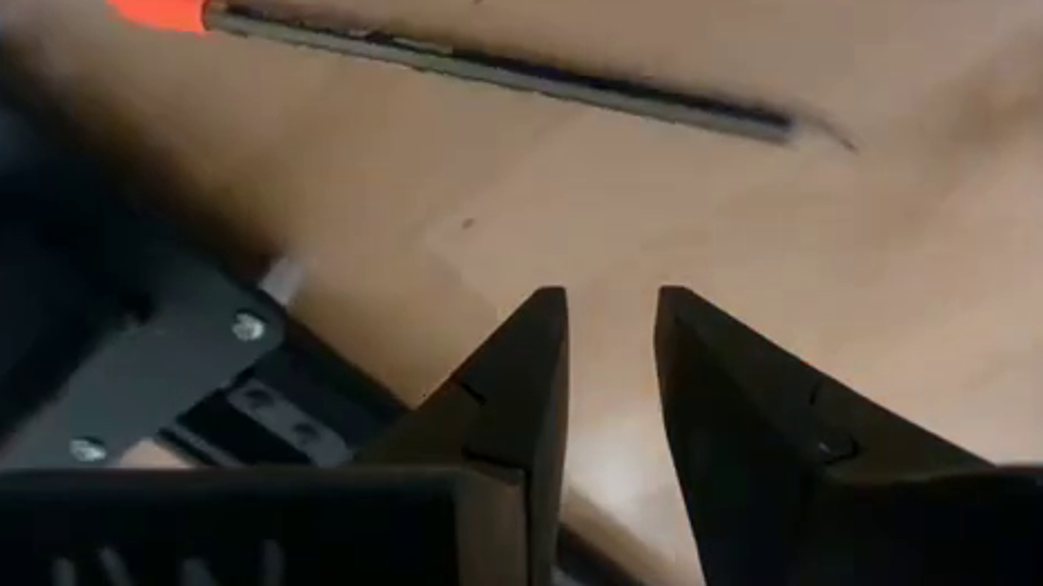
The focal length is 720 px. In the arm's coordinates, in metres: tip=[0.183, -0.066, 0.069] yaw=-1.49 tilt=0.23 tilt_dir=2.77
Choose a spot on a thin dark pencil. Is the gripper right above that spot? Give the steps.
Thin dark pencil: at (491, 67)
Where the gripper would land: (614, 98)
Error right in the image: about -0.031 m
Error up in the image: about 0.006 m
Image right, in the arm's axes = (cos(yaw), sin(yaw)) = (cos(-1.49), sin(-1.49)) = (0.081, -0.997)
Image up, in the arm's axes = (-sin(yaw), cos(yaw)) = (0.997, 0.081)
Move = error right * image right + error up * image up = -0.031 * (0.081, -0.997) + 0.006 * (0.997, 0.081) = (0.003, 0.031) m
Target = tip + move = (0.183, -0.066) + (0.003, 0.031) = (0.186, -0.035) m
Length of the move = sqrt(0.003^2 + 0.031^2) = 0.031 m
Lined up (within 0.02 m)? 0.031 >= 0.02, so no
